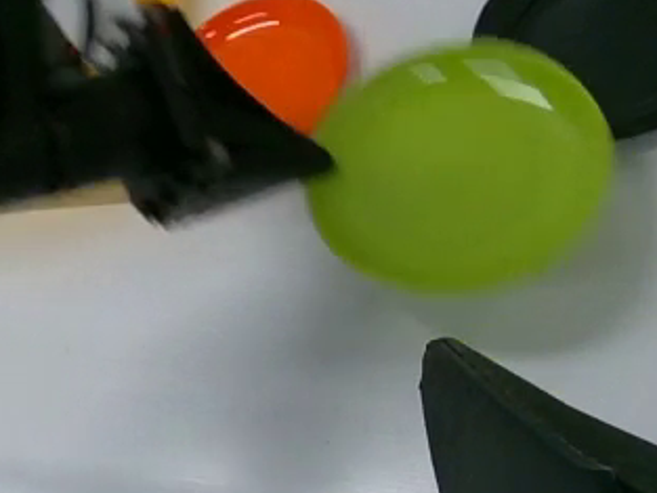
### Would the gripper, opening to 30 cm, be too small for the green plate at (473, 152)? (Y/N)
N

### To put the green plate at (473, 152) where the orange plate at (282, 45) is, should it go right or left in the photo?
left

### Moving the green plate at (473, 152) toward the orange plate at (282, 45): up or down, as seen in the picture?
up

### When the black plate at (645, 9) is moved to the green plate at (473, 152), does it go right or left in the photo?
left

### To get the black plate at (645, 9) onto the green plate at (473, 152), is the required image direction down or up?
down

